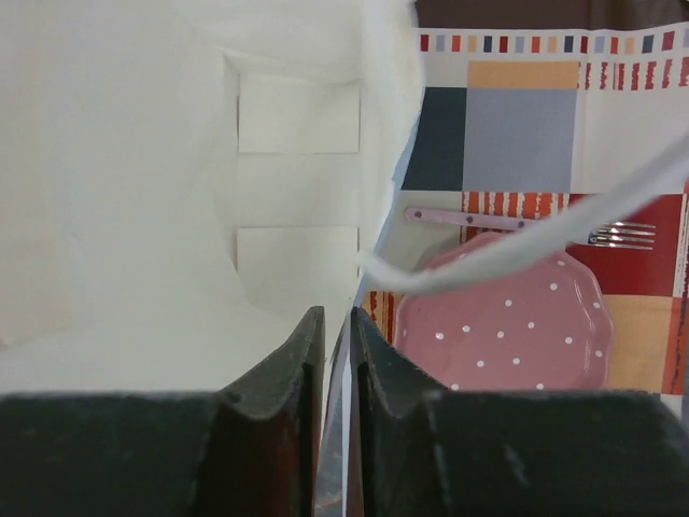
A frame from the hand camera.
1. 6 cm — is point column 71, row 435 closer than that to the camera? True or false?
True.
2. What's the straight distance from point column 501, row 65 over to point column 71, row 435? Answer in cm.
42.2 cm.
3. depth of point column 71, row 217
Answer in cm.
39.1 cm.
